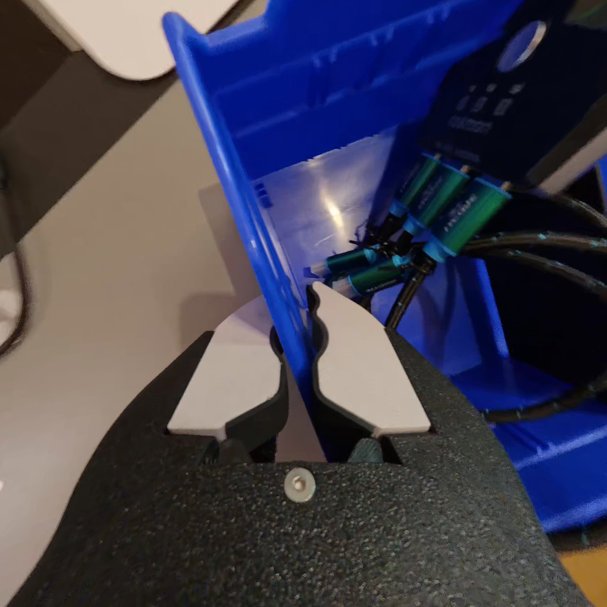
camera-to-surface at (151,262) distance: 17.6 centimetres
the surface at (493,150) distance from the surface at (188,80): 11.4 centimetres
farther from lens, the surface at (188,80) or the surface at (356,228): The surface at (356,228)
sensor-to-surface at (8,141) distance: 15.9 centimetres
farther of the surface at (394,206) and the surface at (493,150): The surface at (394,206)
